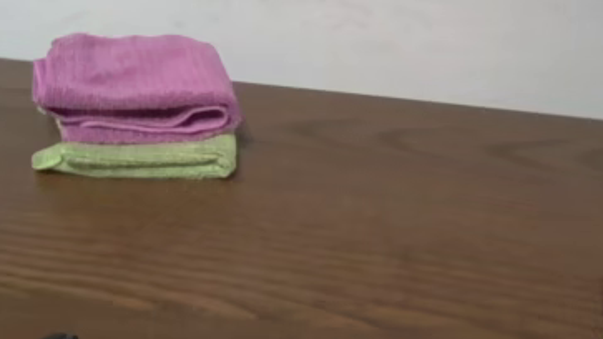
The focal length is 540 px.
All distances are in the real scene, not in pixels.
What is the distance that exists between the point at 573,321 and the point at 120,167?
35.1cm

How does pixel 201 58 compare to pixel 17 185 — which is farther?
pixel 201 58

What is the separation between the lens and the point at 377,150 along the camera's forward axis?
51.5 centimetres

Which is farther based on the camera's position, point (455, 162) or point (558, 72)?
point (558, 72)

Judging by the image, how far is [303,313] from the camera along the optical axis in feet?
1.09

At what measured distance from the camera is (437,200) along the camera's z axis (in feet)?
1.47

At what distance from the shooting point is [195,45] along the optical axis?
1.595 feet

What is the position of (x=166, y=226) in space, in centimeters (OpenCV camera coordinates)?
(-9.7, 4.2, 39.5)

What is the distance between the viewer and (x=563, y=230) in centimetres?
42.3

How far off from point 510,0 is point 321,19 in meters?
0.21

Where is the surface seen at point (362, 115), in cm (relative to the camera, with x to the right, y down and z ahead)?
(6.7, -5.8, 57.9)

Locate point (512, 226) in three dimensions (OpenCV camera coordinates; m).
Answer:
(0.169, 0.046, 0.422)

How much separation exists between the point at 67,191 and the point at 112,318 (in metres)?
0.14

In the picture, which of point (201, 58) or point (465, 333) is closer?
point (465, 333)

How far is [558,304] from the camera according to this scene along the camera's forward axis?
0.35 meters

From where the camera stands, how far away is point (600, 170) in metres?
0.51

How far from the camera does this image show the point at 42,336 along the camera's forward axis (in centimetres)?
30.5

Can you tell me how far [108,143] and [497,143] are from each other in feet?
1.21

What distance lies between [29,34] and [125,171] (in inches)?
11.60

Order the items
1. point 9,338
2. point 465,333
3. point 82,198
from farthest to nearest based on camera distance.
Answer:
point 82,198
point 465,333
point 9,338

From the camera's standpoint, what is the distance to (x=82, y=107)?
1.404ft

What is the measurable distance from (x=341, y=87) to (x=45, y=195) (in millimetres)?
345

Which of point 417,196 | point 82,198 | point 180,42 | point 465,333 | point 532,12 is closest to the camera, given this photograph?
point 465,333
